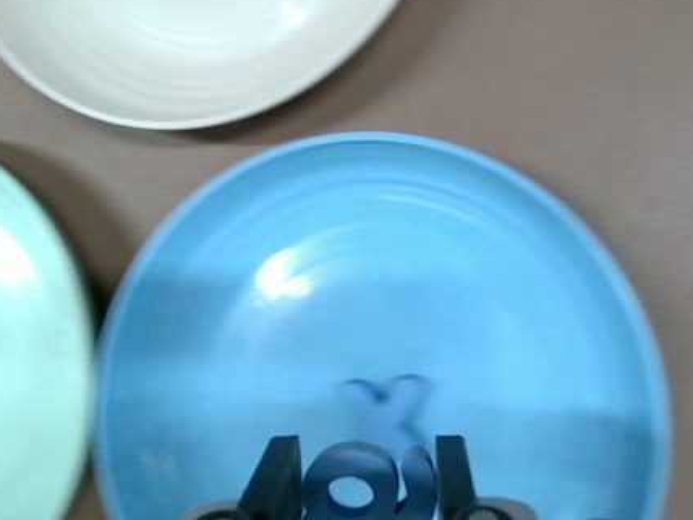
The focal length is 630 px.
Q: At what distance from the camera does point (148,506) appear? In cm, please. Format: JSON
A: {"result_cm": 25.3}
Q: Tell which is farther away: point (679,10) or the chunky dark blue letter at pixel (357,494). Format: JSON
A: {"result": "point (679,10)"}
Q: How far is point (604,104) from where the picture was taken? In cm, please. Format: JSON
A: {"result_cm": 22.2}
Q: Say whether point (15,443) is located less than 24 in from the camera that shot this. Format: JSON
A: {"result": true}
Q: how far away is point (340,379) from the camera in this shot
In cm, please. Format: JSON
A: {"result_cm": 24.9}
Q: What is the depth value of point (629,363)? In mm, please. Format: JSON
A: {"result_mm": 211}
